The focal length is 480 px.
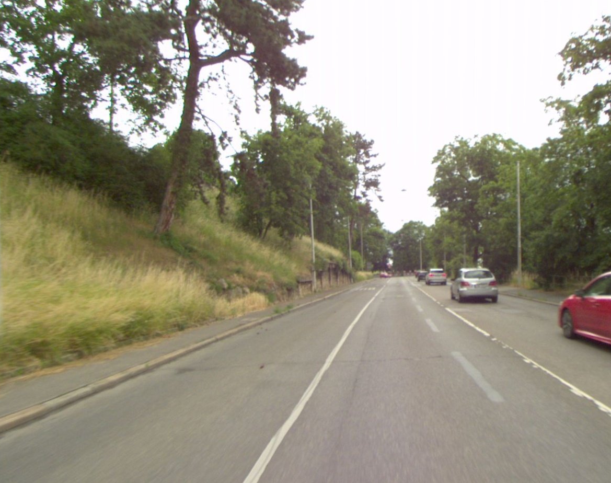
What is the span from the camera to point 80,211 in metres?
20.4

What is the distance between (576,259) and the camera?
2209 cm

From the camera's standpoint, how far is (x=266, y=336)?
13.3m

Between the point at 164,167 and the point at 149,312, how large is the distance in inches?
621

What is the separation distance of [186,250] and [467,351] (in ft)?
54.2

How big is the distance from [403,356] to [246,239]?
22.4m

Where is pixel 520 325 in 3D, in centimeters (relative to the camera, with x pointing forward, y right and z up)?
(1263, 622, -238)

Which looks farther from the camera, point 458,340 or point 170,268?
point 170,268

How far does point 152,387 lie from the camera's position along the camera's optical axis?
806 cm

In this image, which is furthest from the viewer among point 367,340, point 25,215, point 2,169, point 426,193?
point 426,193

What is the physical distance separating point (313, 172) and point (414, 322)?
21569 millimetres

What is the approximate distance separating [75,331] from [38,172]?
619 inches

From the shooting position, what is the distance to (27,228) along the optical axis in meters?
16.4

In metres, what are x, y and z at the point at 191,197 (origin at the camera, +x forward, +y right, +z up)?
(27.45, -5.81, 2.27)

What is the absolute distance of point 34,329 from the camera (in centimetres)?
920

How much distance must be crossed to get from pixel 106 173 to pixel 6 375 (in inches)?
643

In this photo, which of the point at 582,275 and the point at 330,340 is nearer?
the point at 330,340

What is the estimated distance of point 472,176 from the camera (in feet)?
180

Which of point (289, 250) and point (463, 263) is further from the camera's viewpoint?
point (463, 263)

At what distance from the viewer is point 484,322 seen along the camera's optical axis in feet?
44.4

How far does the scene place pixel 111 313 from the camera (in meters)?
10.4

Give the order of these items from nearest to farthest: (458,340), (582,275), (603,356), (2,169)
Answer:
1. (603,356)
2. (458,340)
3. (2,169)
4. (582,275)

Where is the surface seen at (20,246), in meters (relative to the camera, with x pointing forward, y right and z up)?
(14.68, -7.56, -0.22)
